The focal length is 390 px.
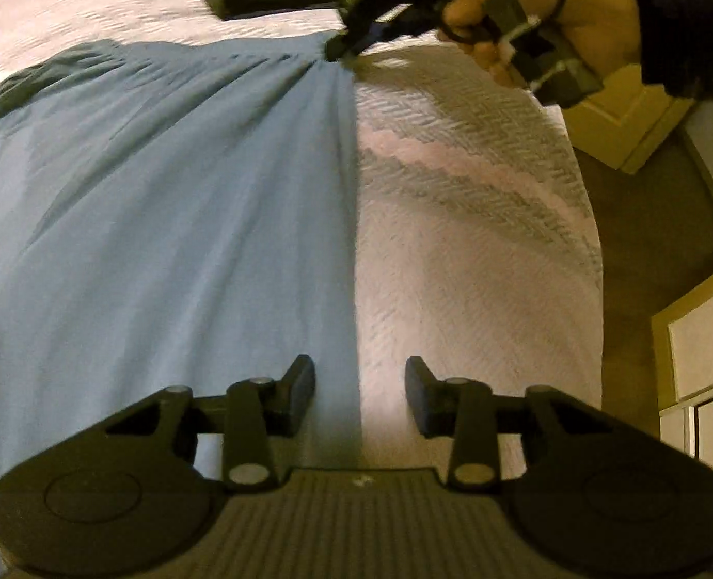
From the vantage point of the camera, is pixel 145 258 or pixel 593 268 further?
pixel 593 268

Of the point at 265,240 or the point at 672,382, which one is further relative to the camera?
the point at 672,382

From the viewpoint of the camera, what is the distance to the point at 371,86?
0.28 metres

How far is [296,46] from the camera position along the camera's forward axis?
28.4 cm

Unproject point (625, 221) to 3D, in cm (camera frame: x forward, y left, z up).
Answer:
(123.1, -105.8, 25.7)

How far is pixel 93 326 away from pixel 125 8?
421mm

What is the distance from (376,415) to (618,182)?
5.604ft

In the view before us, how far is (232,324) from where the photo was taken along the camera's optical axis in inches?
6.69

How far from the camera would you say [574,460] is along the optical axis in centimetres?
6.1

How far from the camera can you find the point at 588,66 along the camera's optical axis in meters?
0.16

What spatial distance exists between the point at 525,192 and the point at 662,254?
4.807 feet

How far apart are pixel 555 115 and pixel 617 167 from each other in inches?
57.98

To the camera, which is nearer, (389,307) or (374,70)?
(389,307)

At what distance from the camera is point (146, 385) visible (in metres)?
0.15

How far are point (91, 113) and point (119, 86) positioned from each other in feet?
0.12

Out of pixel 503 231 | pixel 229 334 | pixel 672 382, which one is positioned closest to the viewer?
pixel 229 334

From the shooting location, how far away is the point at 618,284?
3.520 feet

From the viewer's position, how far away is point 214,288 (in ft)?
0.58

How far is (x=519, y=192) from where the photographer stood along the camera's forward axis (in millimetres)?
251

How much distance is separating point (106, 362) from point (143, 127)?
0.513ft

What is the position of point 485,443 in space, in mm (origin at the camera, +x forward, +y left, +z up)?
(73, -27, -32)

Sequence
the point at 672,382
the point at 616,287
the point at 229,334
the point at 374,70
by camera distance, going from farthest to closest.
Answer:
the point at 616,287
the point at 672,382
the point at 374,70
the point at 229,334

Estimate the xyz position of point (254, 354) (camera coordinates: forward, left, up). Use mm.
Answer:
(166, 45, -29)
